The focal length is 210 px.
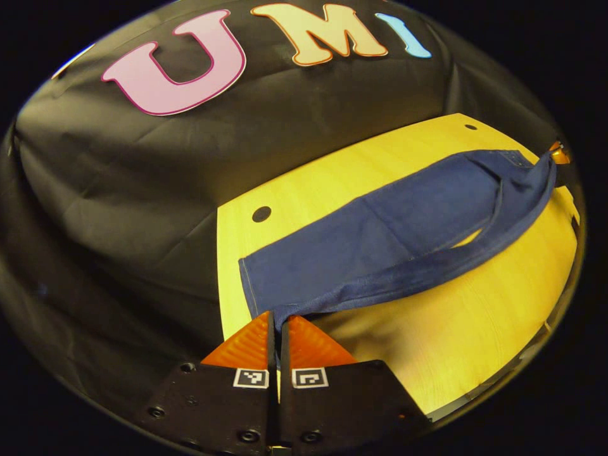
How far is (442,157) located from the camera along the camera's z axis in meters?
0.470

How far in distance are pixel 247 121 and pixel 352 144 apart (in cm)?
35.1

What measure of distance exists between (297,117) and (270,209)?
1.002 ft

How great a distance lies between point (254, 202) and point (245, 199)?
45 mm

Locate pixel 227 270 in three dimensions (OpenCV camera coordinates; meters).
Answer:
(-0.184, 0.116, 0.453)

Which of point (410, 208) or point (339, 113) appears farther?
point (339, 113)

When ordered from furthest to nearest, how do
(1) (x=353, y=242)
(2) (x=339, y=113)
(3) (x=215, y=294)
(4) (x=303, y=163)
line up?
(3) (x=215, y=294) → (4) (x=303, y=163) → (2) (x=339, y=113) → (1) (x=353, y=242)

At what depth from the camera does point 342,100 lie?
1.529 feet

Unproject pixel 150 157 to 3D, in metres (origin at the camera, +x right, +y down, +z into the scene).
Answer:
(-0.402, -0.221, 0.395)

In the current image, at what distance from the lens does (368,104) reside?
49.3 centimetres

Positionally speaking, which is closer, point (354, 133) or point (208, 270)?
point (354, 133)

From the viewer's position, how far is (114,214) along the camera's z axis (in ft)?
1.375

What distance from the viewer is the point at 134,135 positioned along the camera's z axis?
326 mm

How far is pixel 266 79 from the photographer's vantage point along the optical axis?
35.7 cm

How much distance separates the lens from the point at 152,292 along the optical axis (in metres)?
0.555

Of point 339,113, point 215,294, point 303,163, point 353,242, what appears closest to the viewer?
point 353,242

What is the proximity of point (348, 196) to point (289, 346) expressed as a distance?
17.87 inches

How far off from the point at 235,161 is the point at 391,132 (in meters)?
0.558

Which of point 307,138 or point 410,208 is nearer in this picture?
point 410,208

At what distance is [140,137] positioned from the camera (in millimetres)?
340

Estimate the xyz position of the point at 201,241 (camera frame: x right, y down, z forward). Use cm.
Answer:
(-35.6, 5.3, 64.3)

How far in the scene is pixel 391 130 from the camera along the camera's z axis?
1.981 feet

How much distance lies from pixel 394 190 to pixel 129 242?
2.611 feet
